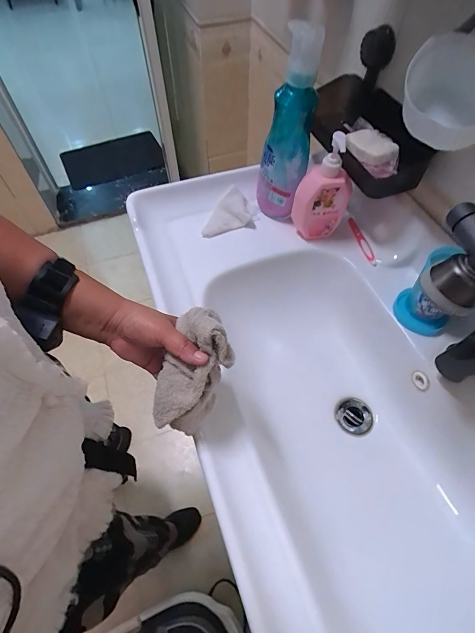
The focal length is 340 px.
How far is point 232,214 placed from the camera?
668 millimetres

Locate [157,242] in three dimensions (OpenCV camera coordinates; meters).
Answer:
(-0.145, -0.133, 0.616)

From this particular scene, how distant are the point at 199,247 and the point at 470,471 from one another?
546 mm

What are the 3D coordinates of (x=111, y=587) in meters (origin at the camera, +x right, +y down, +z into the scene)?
(-0.181, 0.391, 0.489)

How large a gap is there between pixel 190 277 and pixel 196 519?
34.42 inches

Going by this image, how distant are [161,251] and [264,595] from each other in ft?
1.658

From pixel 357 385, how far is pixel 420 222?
0.298 m

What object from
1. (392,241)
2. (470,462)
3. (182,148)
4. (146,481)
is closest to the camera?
(470,462)

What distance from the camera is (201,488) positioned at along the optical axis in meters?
1.134

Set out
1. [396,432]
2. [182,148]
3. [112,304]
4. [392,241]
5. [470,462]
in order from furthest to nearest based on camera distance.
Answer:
[182,148] → [392,241] → [396,432] → [470,462] → [112,304]

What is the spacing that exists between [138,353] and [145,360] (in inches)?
0.60

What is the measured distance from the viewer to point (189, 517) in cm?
108.8

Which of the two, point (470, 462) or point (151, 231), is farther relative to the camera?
point (151, 231)

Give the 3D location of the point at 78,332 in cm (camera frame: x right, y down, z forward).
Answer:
(-18.0, 1.8, 38.6)

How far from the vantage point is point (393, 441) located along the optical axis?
21.39 inches

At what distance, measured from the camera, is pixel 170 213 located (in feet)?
2.179

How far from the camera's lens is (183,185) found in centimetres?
69.7

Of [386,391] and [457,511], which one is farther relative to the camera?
[386,391]

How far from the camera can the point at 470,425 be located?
47.1 centimetres

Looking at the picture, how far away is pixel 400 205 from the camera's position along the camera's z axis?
0.594m

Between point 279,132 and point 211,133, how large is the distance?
836 millimetres

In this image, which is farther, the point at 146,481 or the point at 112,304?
the point at 146,481

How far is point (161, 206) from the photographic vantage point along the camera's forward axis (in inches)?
26.33
